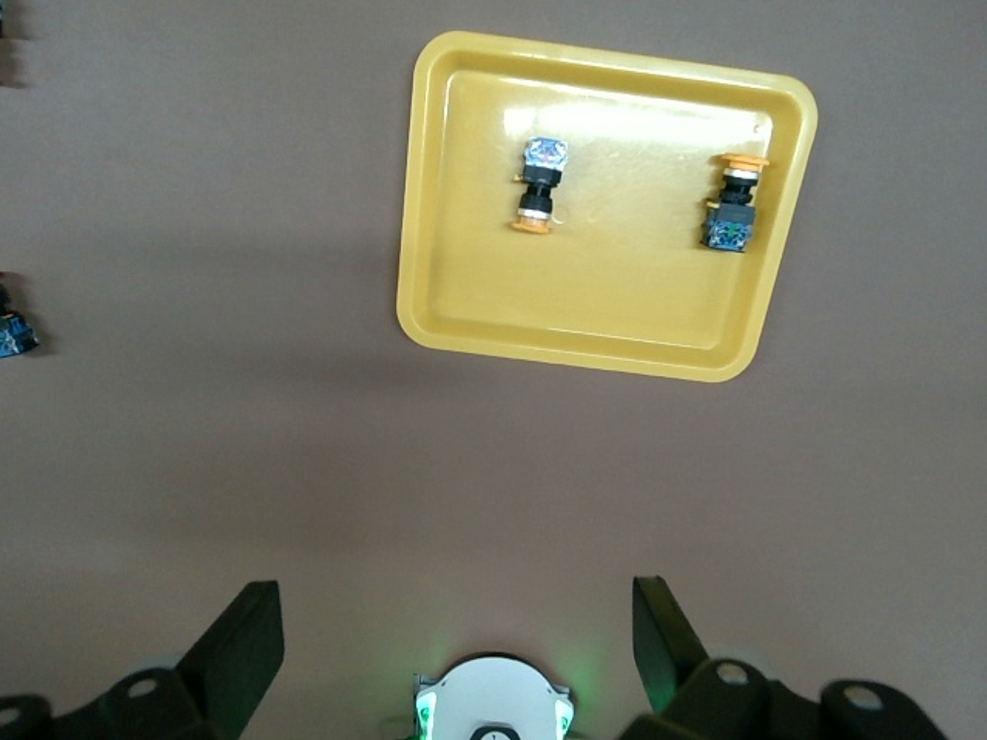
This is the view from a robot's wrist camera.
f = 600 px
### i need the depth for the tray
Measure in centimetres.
Maybe 56.8 cm.

